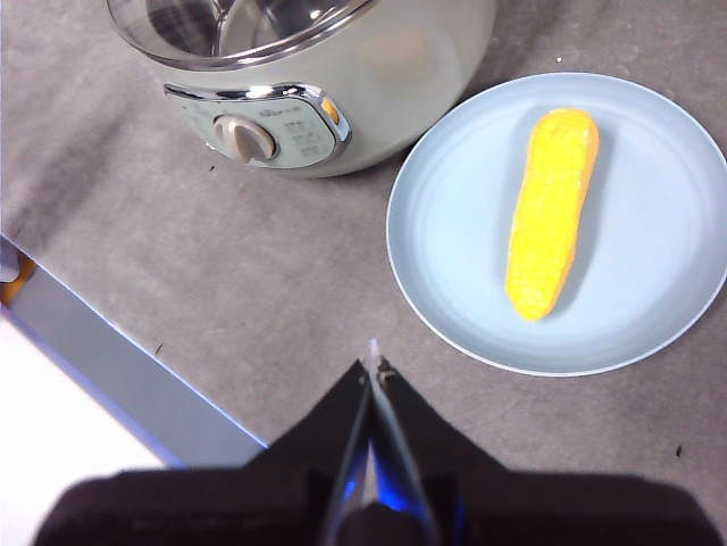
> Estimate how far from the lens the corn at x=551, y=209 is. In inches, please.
11.7 inches
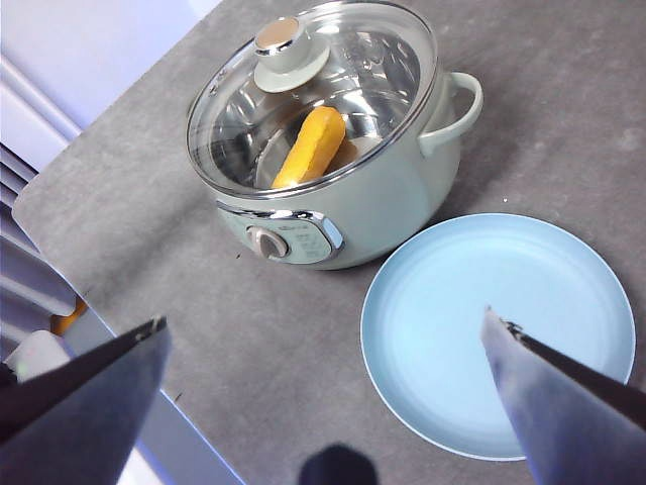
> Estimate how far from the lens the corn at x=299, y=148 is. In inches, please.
17.7 inches
